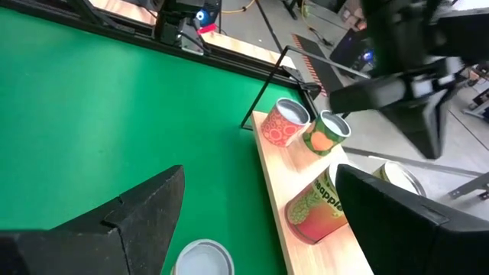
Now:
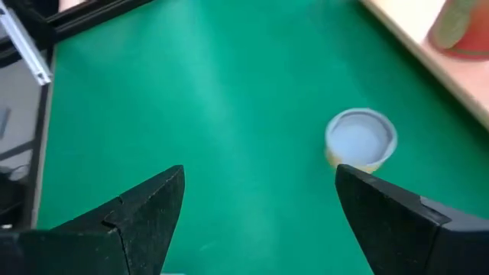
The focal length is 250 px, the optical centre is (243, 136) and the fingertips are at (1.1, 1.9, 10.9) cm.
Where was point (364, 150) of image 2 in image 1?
out of view
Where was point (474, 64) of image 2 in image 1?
[303, 244]
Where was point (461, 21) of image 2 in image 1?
[304, 211]
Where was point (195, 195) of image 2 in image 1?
out of view
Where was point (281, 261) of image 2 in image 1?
out of view
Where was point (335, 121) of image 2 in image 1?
[193, 245]
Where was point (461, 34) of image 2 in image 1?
[303, 219]
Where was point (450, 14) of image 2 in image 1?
[301, 202]
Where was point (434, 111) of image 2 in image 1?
[268, 267]
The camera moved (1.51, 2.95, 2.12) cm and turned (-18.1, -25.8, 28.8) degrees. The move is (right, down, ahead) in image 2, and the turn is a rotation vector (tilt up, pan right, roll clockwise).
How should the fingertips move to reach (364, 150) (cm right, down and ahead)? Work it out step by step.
Same point in image 1: out of view, so can't triangulate
Depth by eye ≈ 24.6 cm
Right of the camera ≈ 12.1 cm
Down from the camera ≈ 1.3 cm
From the fingertips = (right, down, depth) - fingertips = (12.1, 1.3, 24.6) - (1.1, 1.9, 10.9) = (11.0, -0.6, 13.7) cm
If I closed now, would that point be between the fingertips? no
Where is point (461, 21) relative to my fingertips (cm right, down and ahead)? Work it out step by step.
Same point in image 1: (304, 211)
Lens distortion: small
Without the rotation = (304, 211) rotated by (18.1, 25.8, -28.8) degrees = (459, 60)
Parallax in y = 60 - 21 = 39 px
Pixels from centre = 60 - 136 = -76 px
Depth = (focal length * move down - pixels from centre * move ahead) / parallax = (250 * 2.95 - (-76) * 2.12) / 39 = (737.5 - (-161.12)) / 39 = 898.62 / 39 = 23.0 cm
Right of the camera ≈ 20.3 cm
Down from the camera ≈ -10.8 cm
From the fingertips = (right, down, depth) - fingertips = (20.3, -10.8, 23.0) - (1.1, 1.9, 10.9) = (19.2, -12.7, 12.1) cm
If I closed now, would that point be between the fingertips? no
